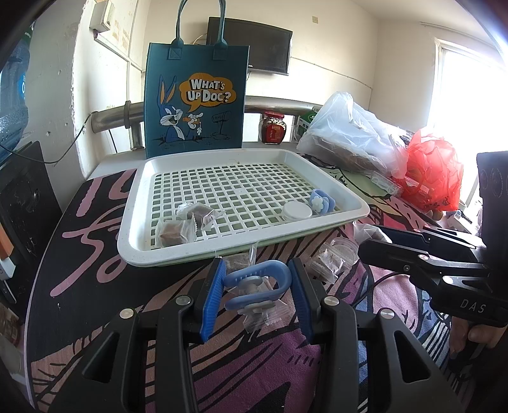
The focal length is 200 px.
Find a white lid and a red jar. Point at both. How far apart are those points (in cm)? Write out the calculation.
White lid: at (293, 210), depth ≈ 24.4 cm
Red jar: at (272, 126), depth ≈ 55.9 cm
Offset across the image ≈ 26.2 cm
Depth offset = 55.9 - 24.4 = 31.5 cm
Straight-line distance = sqrt(offset across the image^2 + depth offset^2) = sqrt(26.2^2 + 31.5^2) = 41.0 cm
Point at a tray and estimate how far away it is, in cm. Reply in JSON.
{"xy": [249, 185], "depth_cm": 31.6}
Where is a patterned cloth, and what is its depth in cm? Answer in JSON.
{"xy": [267, 372], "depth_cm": 10.8}
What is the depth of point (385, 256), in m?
0.11
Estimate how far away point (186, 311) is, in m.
0.07
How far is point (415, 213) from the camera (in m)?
0.32
